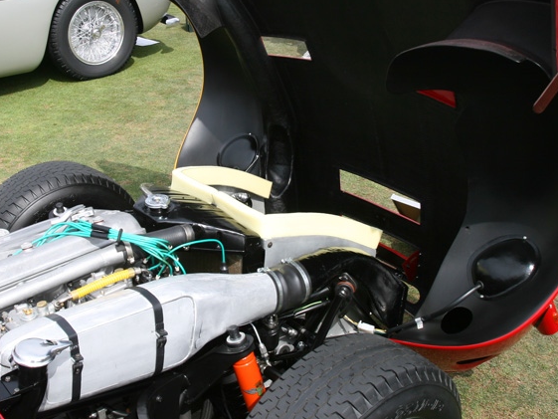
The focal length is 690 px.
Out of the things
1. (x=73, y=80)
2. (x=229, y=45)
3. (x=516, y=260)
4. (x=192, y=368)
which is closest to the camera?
(x=192, y=368)

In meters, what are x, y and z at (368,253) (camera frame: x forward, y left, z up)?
(2.74, -0.35, -0.17)

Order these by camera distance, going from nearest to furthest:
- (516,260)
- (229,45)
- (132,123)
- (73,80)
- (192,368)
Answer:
(192,368), (516,260), (229,45), (132,123), (73,80)

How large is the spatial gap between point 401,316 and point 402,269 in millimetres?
515

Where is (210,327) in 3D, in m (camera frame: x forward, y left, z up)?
(2.07, 0.21, -0.35)

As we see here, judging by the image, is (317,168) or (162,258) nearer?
(162,258)

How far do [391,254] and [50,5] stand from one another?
417cm

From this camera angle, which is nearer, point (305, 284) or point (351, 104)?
point (305, 284)

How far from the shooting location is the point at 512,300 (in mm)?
2505

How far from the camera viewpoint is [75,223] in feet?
7.93

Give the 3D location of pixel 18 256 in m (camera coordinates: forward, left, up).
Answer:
(2.18, 0.83, -0.15)

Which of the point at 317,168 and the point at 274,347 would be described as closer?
the point at 274,347

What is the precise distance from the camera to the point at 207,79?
11.2 feet

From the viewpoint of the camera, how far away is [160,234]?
2464 millimetres

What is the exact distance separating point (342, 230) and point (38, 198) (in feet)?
4.13

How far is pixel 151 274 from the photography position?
2.38 m

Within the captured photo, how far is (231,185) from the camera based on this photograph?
10.2 ft

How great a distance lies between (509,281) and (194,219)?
3.82 ft

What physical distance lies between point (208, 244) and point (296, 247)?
0.33 metres

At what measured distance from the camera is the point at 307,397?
1.94m

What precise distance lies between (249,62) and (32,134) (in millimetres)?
2898

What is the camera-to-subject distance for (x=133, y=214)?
8.72ft

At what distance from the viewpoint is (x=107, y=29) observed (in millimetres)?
6490
